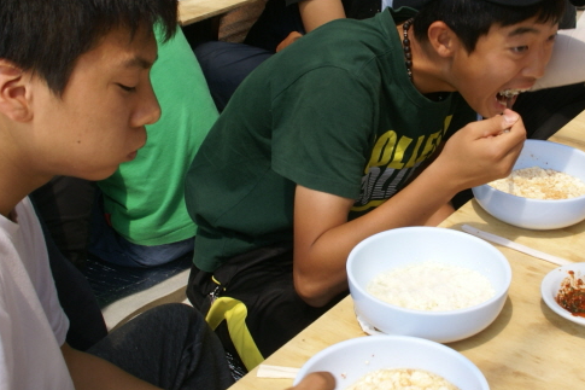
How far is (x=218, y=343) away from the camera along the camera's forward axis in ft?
6.80

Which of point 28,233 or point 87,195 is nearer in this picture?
point 28,233

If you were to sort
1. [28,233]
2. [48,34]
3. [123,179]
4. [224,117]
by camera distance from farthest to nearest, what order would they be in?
1. [123,179]
2. [224,117]
3. [28,233]
4. [48,34]

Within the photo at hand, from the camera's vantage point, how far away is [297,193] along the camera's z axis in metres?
1.79

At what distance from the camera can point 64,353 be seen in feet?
5.71

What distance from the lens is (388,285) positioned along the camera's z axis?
152cm

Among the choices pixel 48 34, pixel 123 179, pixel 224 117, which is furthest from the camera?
pixel 123 179

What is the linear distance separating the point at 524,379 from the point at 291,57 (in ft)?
3.18

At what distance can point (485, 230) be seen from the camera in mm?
1735

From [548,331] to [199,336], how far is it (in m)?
0.93

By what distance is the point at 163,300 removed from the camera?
108 inches

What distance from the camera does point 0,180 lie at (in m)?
1.36

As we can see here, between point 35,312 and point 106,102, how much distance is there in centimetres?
39

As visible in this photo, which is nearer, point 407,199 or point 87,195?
point 407,199

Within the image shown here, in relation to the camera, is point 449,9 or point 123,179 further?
point 123,179

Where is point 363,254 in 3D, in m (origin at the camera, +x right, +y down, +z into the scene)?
(0.14, 0.12, 1.55)

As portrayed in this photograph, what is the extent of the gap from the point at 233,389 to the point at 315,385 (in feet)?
0.77

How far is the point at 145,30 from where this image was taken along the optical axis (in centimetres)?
135

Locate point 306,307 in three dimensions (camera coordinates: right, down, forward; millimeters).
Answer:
(41, 293, 2078)

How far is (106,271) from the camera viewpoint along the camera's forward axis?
9.20ft

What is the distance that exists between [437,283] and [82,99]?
74cm

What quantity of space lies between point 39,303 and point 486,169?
895 millimetres

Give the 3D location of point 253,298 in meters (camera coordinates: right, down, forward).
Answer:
(-0.10, 0.27, 2.11)
